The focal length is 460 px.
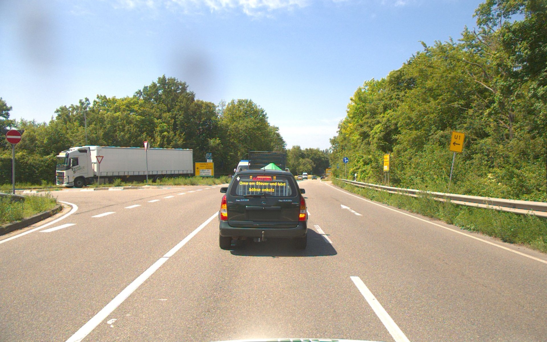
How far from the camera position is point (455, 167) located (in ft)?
64.0

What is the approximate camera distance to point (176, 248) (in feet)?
27.9

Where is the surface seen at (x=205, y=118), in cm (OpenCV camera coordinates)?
(-1234, -805, 7879)

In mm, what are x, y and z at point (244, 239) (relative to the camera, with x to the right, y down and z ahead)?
(-606, 1214, 8222)

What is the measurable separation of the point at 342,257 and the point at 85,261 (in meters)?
4.20

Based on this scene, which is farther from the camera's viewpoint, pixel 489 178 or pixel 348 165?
pixel 348 165

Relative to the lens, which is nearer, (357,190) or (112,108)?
(357,190)

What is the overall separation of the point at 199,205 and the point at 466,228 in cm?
1005

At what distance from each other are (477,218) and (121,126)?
5327 cm

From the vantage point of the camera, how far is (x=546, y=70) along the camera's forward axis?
1315cm

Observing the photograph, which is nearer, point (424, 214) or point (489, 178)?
point (424, 214)

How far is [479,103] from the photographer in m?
22.9

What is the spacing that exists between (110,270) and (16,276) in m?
1.21

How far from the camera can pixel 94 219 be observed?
13.0 m

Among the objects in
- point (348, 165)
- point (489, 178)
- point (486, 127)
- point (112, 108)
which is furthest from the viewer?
point (112, 108)

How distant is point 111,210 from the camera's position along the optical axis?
15697 mm

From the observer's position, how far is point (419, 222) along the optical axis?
44.2ft

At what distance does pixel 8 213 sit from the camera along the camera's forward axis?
11031 mm

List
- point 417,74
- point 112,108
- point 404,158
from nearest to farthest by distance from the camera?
point 404,158
point 417,74
point 112,108

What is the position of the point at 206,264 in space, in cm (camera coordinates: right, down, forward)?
(-112, 143, 716)

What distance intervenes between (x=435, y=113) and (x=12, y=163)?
4283 cm

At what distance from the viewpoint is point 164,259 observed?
7491 mm

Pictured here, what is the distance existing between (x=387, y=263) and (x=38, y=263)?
547 cm
